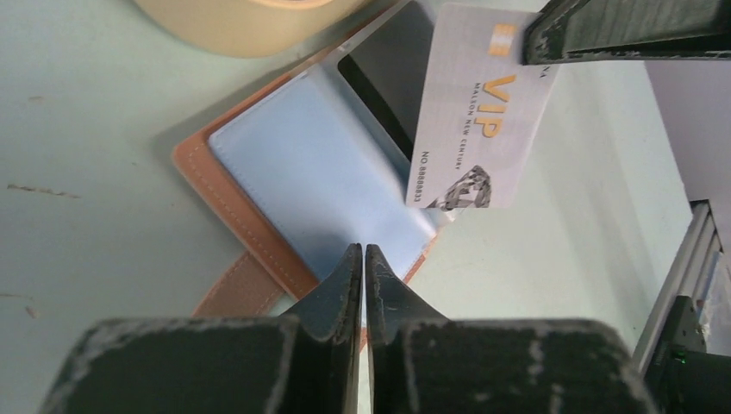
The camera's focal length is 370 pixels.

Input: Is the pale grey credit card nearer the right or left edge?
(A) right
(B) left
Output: (A) right
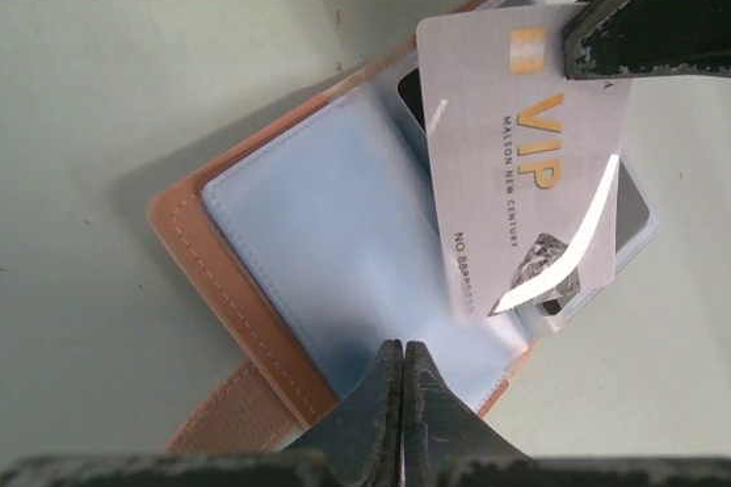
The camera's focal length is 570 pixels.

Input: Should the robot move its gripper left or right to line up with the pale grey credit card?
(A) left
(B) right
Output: (B) right
